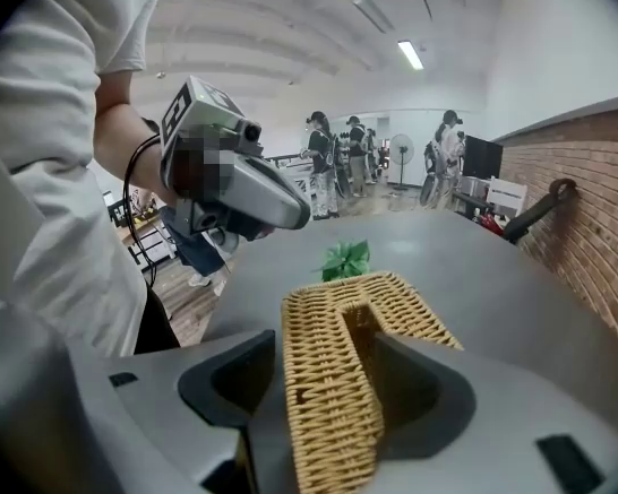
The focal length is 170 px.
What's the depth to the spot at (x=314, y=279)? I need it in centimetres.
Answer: Estimated at 33.3 cm.
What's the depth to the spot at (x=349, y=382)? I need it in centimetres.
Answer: Estimated at 8.6 cm.
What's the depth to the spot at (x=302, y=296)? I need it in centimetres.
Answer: Estimated at 15.8 cm.
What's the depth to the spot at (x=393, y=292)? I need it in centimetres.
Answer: Estimated at 14.8 cm.
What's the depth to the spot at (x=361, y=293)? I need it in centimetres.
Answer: Estimated at 15.4 cm.
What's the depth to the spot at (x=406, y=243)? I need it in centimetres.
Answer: Estimated at 40.4 cm.
